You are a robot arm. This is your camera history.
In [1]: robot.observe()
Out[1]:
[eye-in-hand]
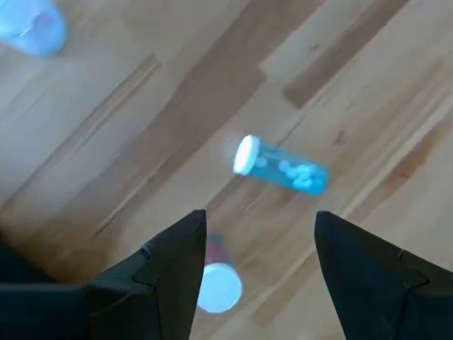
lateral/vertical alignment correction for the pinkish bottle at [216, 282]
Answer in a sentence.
The alignment correction needed for the pinkish bottle at [216, 282] in the gripper's own frame is 2.3 cm to the left and 6.6 cm down.
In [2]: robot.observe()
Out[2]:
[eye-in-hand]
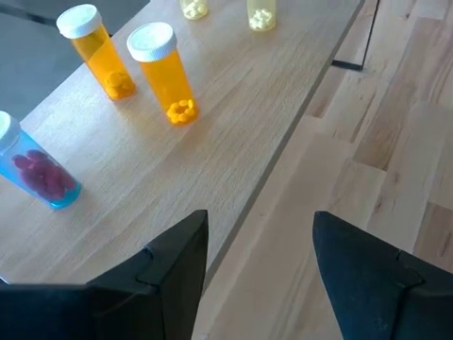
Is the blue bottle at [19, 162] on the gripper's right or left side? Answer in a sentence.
To reach the blue bottle at [19, 162], the hand has to go left.
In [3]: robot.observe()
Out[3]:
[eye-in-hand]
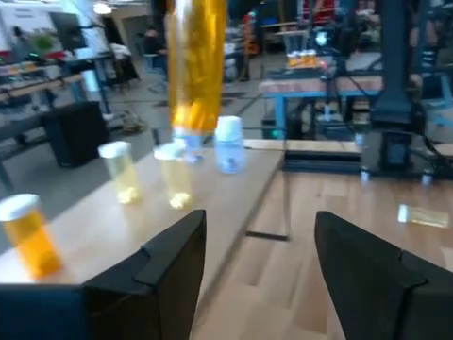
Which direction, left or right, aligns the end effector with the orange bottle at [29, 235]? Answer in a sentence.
Horizontally, the orange bottle at [29, 235] is offset from the gripper to the left.
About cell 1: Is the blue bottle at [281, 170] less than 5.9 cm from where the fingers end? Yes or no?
No.
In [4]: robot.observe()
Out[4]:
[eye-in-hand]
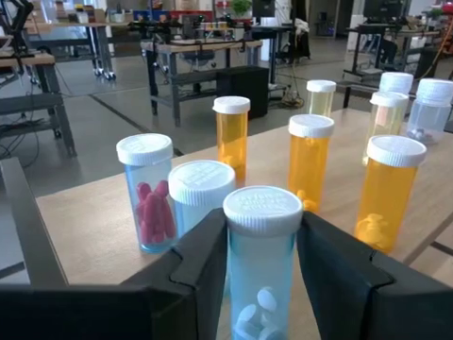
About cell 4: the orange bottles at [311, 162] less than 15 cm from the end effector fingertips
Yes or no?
Yes.
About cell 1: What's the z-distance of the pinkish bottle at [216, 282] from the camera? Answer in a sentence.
The range from the camera to the pinkish bottle at [216, 282] is 17.8 cm.
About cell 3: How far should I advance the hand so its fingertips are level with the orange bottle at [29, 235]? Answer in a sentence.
In the gripper's forward direction, the gap from the tips to the orange bottle at [29, 235] measures 10.1 cm.
